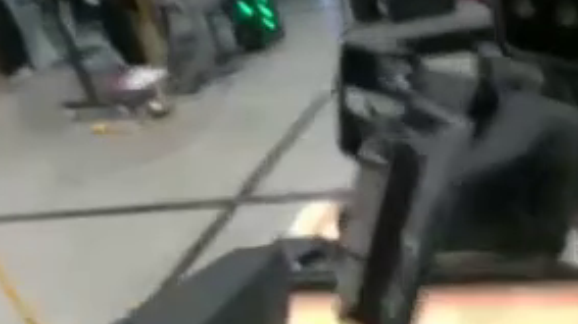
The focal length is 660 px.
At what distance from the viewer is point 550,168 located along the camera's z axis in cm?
21.3

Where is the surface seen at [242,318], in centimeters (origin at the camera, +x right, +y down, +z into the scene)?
(-0.5, 2.0, 8.6)

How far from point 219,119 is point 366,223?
4.080m

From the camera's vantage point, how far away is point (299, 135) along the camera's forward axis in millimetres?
3653

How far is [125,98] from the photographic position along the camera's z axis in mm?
4823

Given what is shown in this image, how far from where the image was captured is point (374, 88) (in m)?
0.293

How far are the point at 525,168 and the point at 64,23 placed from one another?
16.267ft

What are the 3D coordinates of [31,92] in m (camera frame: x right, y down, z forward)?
(-2.011, -0.561, 5.653)

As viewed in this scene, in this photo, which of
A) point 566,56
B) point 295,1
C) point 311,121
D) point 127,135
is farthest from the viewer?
point 295,1

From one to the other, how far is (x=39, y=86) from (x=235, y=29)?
160.9 centimetres

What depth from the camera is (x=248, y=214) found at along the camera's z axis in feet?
9.797

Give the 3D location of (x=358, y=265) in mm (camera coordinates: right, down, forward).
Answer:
(22, 32, 202)

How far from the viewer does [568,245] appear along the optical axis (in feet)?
0.718

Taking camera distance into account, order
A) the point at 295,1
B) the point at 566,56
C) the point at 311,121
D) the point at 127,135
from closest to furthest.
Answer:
the point at 566,56
the point at 311,121
the point at 127,135
the point at 295,1

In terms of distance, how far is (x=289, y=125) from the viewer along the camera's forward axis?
3785 millimetres

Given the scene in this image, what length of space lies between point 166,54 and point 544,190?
5160mm

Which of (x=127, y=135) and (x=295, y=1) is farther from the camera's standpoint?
(x=295, y=1)

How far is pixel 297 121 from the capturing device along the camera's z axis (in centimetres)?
382.3

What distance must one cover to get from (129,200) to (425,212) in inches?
130.60

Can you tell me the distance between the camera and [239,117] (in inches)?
162.78

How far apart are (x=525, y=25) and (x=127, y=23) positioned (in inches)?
198.94

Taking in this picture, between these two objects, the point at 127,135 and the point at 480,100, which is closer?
the point at 480,100
